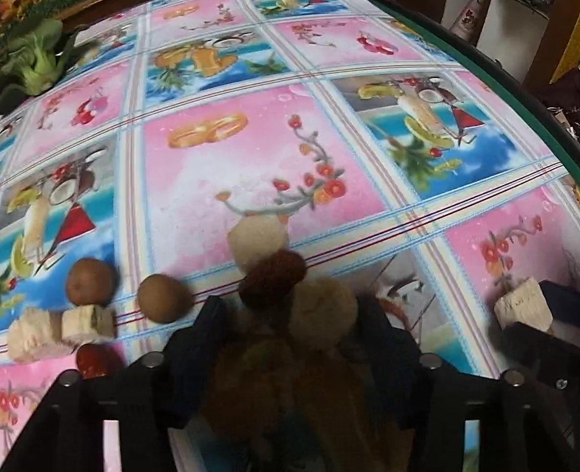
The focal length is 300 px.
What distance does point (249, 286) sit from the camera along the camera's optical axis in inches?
4.45

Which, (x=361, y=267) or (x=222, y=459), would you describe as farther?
(x=361, y=267)

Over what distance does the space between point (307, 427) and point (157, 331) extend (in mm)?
74

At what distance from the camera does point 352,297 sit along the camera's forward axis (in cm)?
11.2

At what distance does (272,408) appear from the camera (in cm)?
10.2

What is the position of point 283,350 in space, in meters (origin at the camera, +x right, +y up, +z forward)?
(-0.002, -0.046, 0.114)

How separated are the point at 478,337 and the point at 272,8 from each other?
409 mm

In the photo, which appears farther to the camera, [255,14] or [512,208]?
[255,14]

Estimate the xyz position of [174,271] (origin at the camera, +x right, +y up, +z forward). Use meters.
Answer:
(-0.053, -0.017, 0.131)

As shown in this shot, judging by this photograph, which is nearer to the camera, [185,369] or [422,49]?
[185,369]

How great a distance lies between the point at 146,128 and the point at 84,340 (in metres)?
0.147

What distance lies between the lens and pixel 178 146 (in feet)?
0.565

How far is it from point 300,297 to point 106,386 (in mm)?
74

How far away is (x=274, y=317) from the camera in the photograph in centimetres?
12.1

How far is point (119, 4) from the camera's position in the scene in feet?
2.290

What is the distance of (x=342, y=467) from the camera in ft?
0.290

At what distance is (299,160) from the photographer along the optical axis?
6.51 inches
